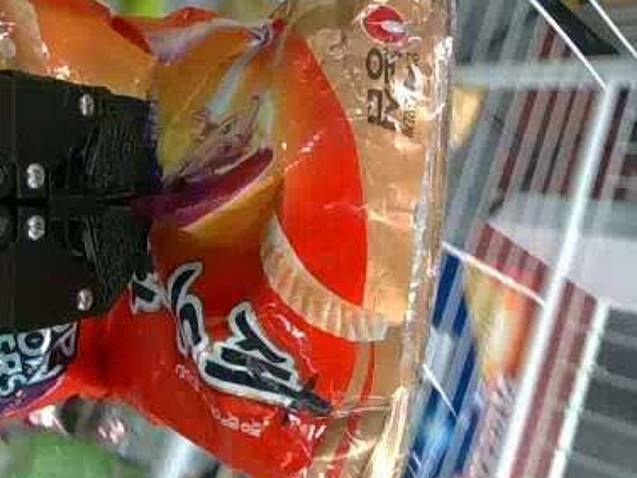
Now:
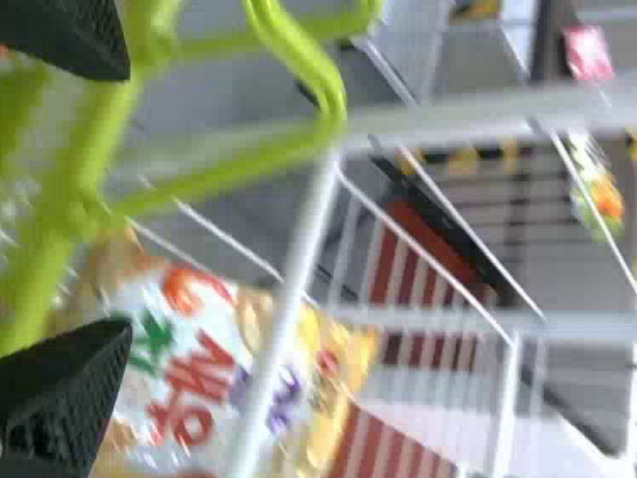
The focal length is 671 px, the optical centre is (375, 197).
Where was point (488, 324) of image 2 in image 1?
[584, 72]
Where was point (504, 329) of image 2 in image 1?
[598, 75]
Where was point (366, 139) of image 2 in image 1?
out of view
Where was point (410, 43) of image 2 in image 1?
out of view
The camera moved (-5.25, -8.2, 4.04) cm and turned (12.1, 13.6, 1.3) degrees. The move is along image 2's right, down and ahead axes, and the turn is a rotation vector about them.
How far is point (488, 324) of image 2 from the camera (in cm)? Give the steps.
In image 1: (584, 72)
Lens distortion: small
Without the rotation = (584, 72) rotated by (-12.1, -13.6, -1.3) degrees = (415, 215)
Disparity in y = 215 - 324 = -109 px
Pixels from centre = 215 - 197 = 18 px
Depth = (focal length * move down - pixels from centre * move ahead) / disparity = (671 * (-8.2) - 18 * 4.04) / (-109) = (-5502.2 - 72.72) / (-109) = -5574.92 / (-109) = 51.1 cm
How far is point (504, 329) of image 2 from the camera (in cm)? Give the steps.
In image 1: (598, 75)
Lens distortion: small
Without the rotation = (598, 75) rotated by (-12.1, -13.6, -1.3) degrees = (428, 218)
Disparity in y = 218 - 329 = -111 px
Pixels from centre = 218 - 197 = 21 px
Depth = (focal length * move down - pixels from centre * move ahead) / disparity = (671 * (-8.2) - 21 * 4.04) / (-111) = (-5502.2 - 84.84) / (-111) = -5587.04 / (-111) = 50.3 cm
